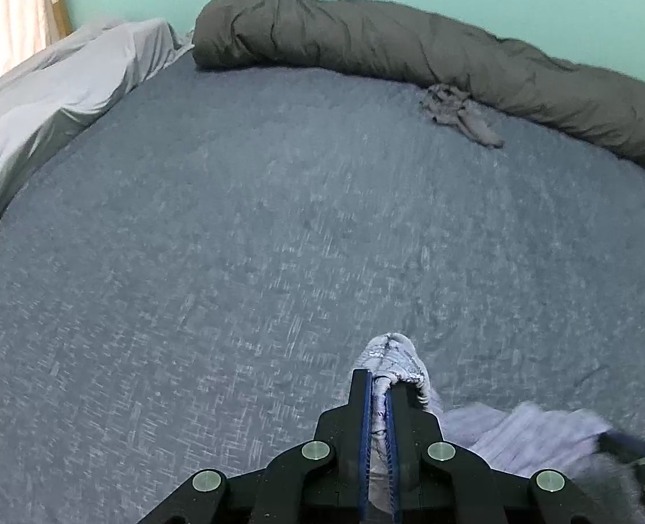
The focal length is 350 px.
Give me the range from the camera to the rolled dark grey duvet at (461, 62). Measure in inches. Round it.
30 inches
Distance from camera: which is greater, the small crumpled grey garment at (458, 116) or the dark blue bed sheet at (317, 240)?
The small crumpled grey garment
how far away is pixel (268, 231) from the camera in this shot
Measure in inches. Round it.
19 inches
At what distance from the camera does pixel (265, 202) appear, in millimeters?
525 millimeters
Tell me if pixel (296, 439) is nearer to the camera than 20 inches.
Yes
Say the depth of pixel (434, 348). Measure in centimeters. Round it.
38 centimeters
